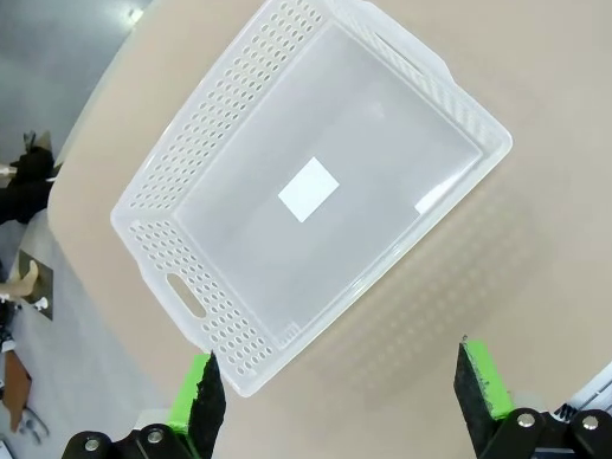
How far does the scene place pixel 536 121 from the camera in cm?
30.0

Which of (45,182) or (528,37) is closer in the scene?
(528,37)

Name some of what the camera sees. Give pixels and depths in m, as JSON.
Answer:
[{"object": "basket", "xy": [245, 68], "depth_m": 0.342}]

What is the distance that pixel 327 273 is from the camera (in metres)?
0.38

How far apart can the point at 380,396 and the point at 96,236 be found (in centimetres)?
38.2

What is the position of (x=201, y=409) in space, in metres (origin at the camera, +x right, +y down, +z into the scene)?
(-0.030, 0.052, 0.113)

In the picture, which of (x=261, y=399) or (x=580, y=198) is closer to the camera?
(x=580, y=198)

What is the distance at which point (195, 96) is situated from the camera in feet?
1.08

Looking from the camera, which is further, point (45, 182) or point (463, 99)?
point (45, 182)

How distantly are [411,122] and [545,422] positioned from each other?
289 millimetres

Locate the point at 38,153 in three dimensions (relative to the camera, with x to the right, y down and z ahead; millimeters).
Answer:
(-1281, -361, 1751)

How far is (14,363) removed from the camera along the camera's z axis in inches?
80.83

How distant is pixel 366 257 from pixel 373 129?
0.358ft

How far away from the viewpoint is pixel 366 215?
0.36 metres

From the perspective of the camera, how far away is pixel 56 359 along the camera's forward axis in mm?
1874

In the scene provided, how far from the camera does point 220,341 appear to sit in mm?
362

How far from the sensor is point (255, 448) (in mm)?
426

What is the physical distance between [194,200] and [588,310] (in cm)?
38.2
